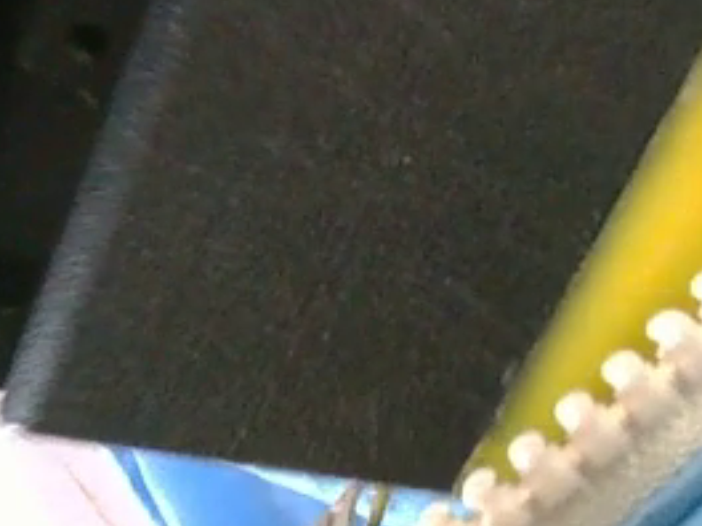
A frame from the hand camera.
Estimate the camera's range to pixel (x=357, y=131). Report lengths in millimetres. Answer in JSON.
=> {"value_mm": 66}
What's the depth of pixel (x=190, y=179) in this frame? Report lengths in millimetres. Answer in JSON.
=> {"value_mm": 69}
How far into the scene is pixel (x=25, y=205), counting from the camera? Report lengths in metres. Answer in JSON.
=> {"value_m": 0.080}
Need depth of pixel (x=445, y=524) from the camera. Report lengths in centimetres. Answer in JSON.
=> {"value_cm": 7.0}
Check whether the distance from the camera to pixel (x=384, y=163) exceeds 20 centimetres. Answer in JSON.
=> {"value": false}
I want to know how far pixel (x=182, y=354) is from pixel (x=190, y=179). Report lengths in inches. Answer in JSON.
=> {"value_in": 0.5}
